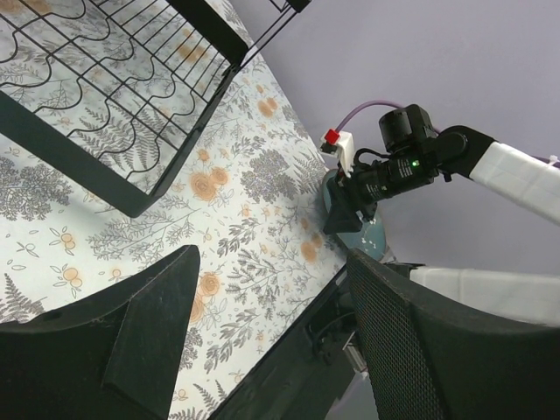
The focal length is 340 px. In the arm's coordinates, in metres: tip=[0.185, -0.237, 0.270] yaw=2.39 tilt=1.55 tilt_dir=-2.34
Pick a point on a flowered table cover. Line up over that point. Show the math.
Flowered table cover: pixel (241, 200)
Where the gripper would land: (69, 363)
Offset right in the image ≈ 0.156 m
Offset up in the image ≈ 0.266 m
Image right, in the arm's axes = (cos(yaw), sin(yaw)) = (cos(2.39), sin(2.39)) = (-0.731, 0.683)
Image up, in the arm's axes = (-sin(yaw), cos(yaw)) = (-0.683, -0.731)
Move = offset right × image right + offset up × image up = 0.156 × (-0.731, 0.683) + 0.266 × (-0.683, -0.731) = (-0.296, -0.088) m
Goal = tip + move = (0.185, -0.237) + (-0.296, -0.088) = (-0.111, -0.325) m
Length of the move = √((-0.296)² + (-0.088)²) = 0.309 m
Already lined up (within 0.02 m)? 0.309 ≥ 0.02, so no
